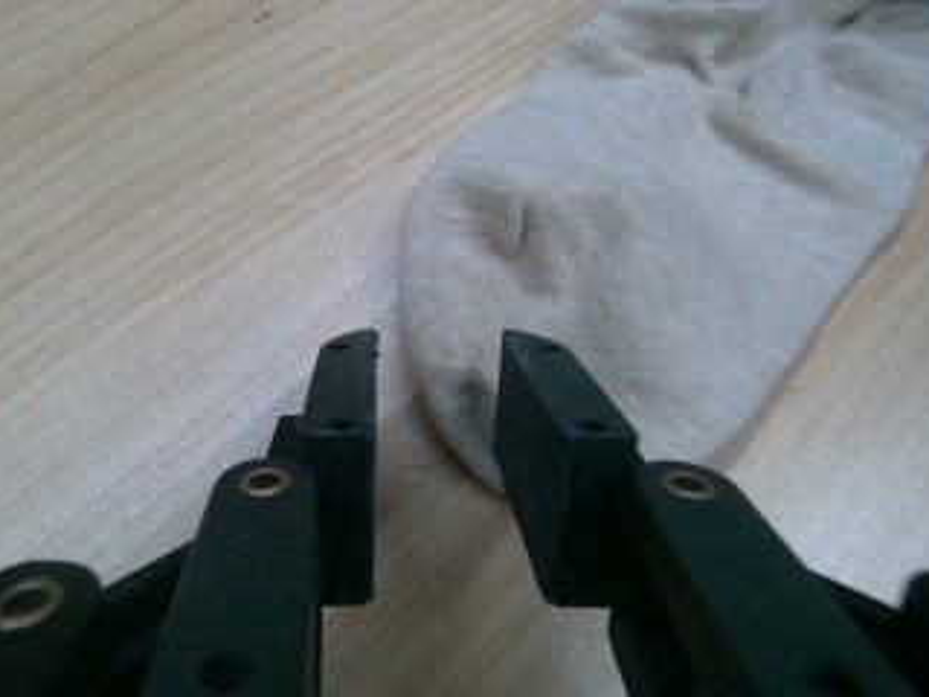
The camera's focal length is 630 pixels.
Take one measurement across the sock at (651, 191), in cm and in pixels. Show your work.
Physical size ≈ 7.7 cm
Endpoints: (524, 95), (821, 318)
Size in pixels = √((821 − 524)² + (318 − 95)²) = 371 px
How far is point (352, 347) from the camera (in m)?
0.094
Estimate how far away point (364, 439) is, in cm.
7.3
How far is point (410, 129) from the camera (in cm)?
14.9
